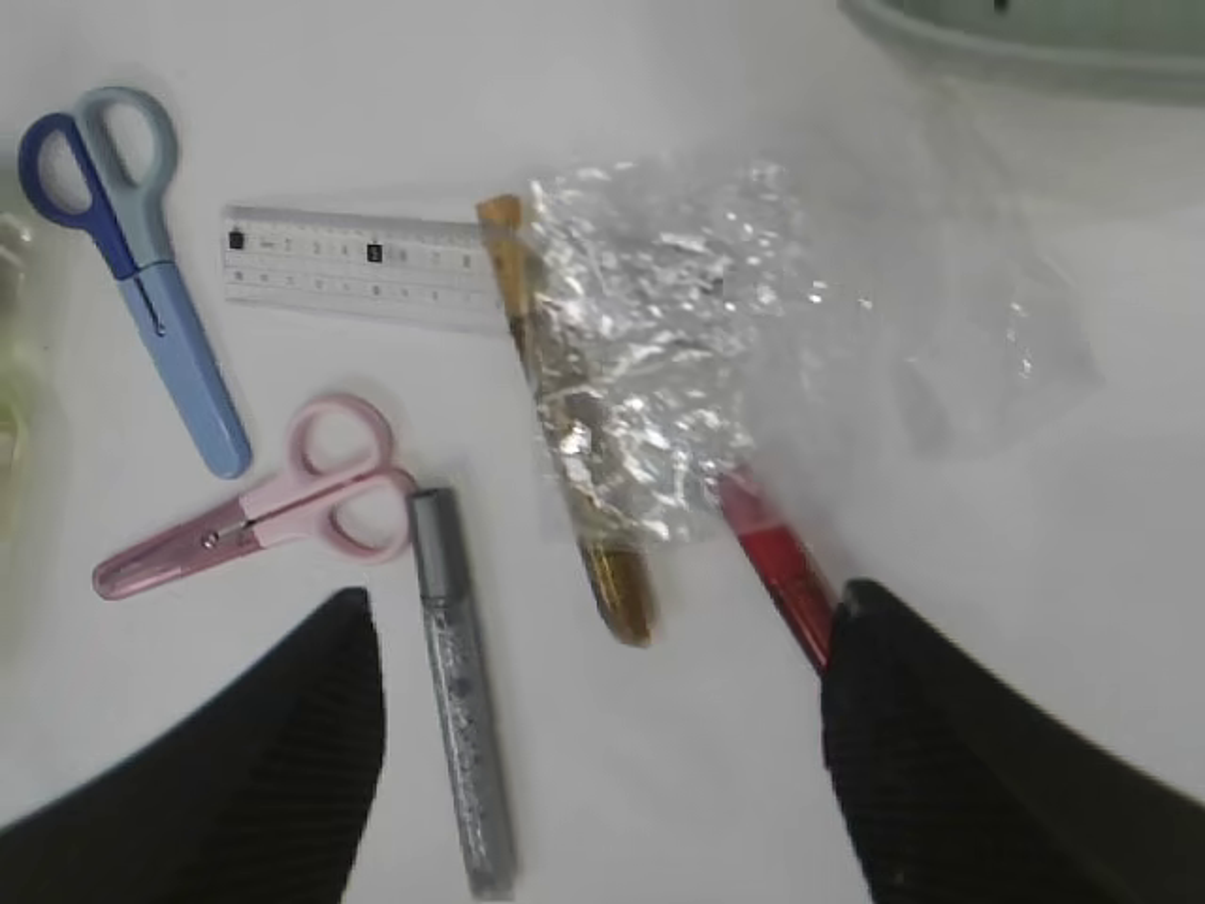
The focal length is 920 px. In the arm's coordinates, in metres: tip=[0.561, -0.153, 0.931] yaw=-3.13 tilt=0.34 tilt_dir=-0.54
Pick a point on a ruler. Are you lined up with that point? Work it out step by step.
Ruler: at (417, 272)
Going straight down, the gripper lands at: (733, 387)
Error right in the picture ≈ -0.091 m
Error up in the picture ≈ 0.029 m
Picture right, in the arm's axes = (cos(yaw), sin(yaw)) = (cos(-3.13), sin(-3.13)) = (-1.000, -0.012)
Picture up, in the arm's axes = (-sin(yaw), cos(yaw)) = (0.012, -1.000)
Move = error right × picture right + error up × picture up = -0.091 × (-1.000, -0.012) + 0.029 × (0.012, -1.000) = (0.091, -0.028) m
Goal = tip + move = (0.561, -0.153) + (0.091, -0.028) = (0.652, -0.181) m
Length of the move = √(0.091² + (-0.028)²) = 0.095 m
Lined up (within 0.02 m)? 0.095 ≥ 0.02, so no
